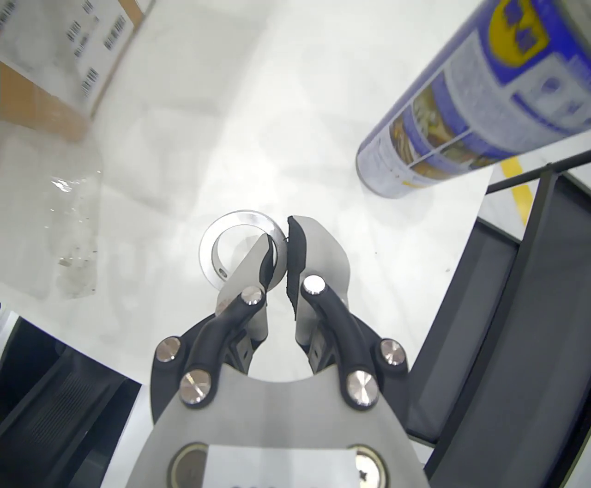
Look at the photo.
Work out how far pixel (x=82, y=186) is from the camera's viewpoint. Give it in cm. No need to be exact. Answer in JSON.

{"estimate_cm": 20}

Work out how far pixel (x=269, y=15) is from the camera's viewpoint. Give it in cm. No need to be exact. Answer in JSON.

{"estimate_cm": 20}

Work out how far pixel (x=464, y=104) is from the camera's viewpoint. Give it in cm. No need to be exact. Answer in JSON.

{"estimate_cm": 8}

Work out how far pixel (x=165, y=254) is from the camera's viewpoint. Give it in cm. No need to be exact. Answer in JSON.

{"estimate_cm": 20}

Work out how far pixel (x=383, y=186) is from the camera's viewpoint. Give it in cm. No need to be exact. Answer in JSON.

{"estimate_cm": 18}

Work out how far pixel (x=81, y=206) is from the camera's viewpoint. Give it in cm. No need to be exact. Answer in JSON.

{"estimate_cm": 20}

